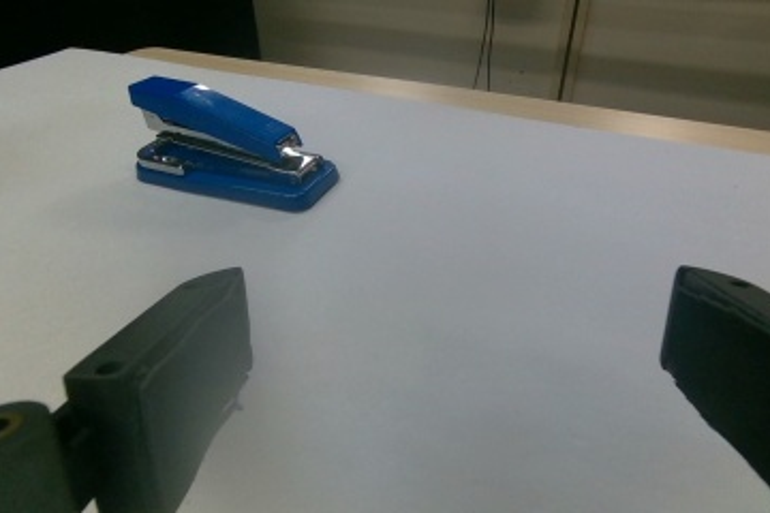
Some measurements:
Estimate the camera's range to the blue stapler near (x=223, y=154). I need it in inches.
Roughly 11.2 in from the viewpoint.

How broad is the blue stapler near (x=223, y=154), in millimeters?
Around 57 mm across.

